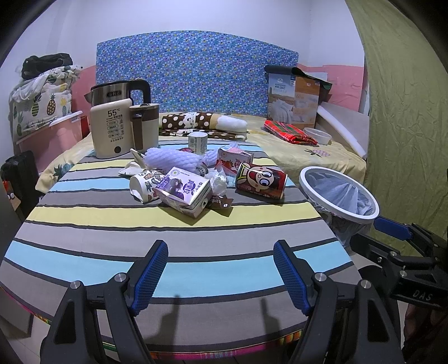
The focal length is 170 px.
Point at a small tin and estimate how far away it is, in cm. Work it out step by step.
Pixel: (260, 180)
Edge pixels: (236, 174), (284, 186)
Size in pixels = √((284 - 236)² + (186 - 174)²) = 49 px
Physical size ≈ 8.5 cm
Depth = focal length · physical size / size in pixels = 170 · 8.5 / 49 = 29.5 cm
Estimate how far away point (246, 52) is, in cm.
117.2
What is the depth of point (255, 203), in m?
0.292
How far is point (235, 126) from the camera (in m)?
0.831
